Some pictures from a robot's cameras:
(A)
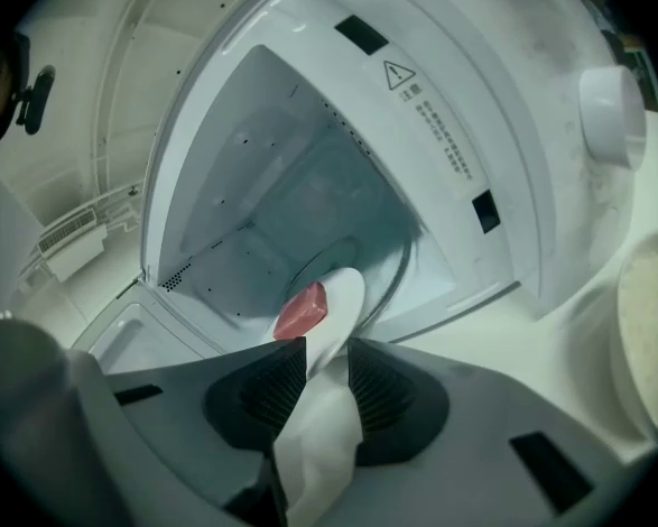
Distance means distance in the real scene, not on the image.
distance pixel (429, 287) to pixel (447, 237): 4 cm.
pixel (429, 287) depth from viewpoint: 11 cm.
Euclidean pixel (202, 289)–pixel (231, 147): 22 cm.
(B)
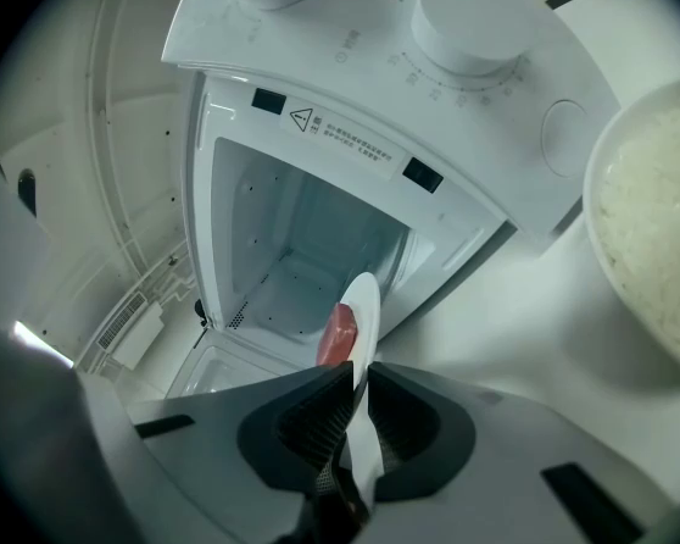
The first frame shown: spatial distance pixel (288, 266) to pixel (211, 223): 21 cm.
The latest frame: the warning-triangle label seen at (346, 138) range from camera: 9 cm.
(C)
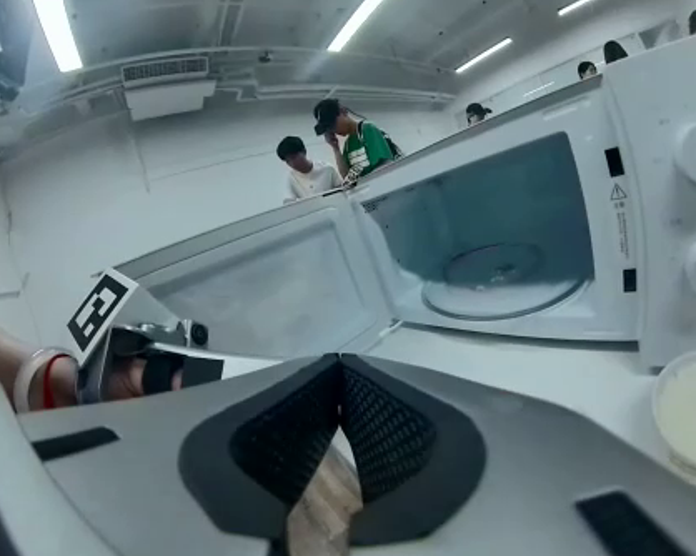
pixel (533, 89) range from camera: 314 cm.
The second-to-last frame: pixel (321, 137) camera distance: 9 cm.
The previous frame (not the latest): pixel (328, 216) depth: 39 cm.
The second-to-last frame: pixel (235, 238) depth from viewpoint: 22 cm.
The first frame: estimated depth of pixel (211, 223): 23 cm.
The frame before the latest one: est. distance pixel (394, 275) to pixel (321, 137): 12 cm.
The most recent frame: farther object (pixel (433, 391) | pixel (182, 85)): Pixel (182, 85).
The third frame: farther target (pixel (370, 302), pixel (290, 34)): Pixel (290, 34).
